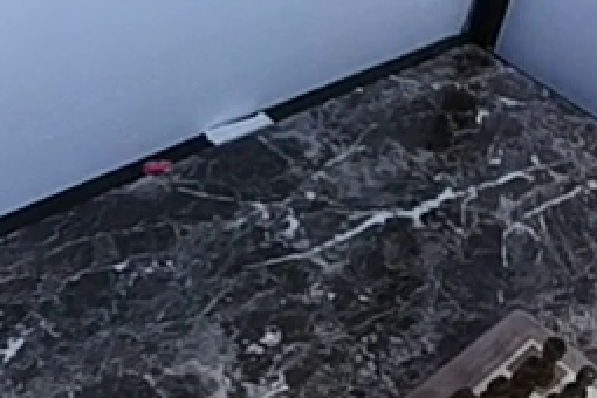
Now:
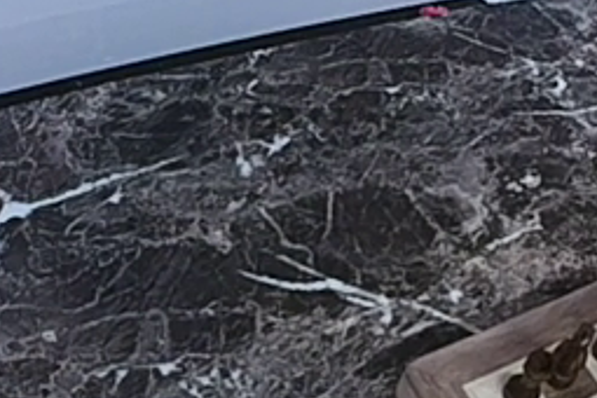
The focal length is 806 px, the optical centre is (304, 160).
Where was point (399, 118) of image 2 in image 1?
[129, 297]
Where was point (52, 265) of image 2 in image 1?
out of view
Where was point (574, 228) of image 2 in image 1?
[322, 380]
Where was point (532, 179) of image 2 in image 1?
[272, 336]
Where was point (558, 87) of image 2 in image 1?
[290, 228]
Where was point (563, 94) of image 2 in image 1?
[296, 235]
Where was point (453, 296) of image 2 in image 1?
out of view
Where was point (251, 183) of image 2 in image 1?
out of view
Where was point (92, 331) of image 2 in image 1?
out of view
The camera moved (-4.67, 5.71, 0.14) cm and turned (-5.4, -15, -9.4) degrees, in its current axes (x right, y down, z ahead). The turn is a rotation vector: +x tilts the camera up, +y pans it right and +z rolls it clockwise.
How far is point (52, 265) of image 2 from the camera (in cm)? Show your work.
Same point in image 1: out of view, so can't triangulate
Estimated depth ≈ 40.4 cm
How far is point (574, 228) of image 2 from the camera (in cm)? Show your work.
Same point in image 1: (322, 380)
Lens distortion: too large to triangulate
Estimated depth ≈ 46.6 cm
